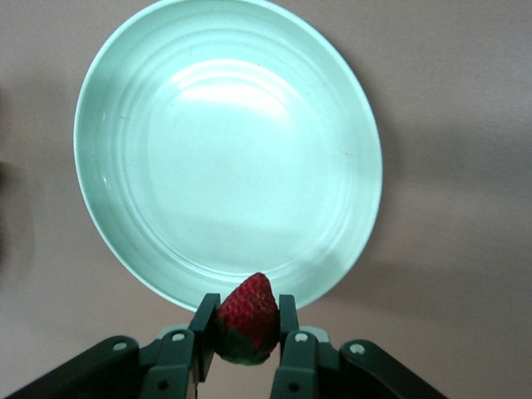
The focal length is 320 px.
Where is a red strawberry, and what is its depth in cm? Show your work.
Position in the image: (247, 319)
Opposite edges: (220, 355), (274, 300)
Apparent size = √((274 − 220)² + (355 − 300)²) = 77 px
Actual size ≈ 3.2 cm
Depth = focal length × actual size / apparent size = 320 × 3.2 / 77 = 13.3 cm
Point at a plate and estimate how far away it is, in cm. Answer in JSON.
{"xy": [229, 150], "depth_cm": 21.1}
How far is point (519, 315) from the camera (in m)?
0.196
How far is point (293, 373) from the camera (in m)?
0.090
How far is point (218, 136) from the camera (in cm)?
21.1
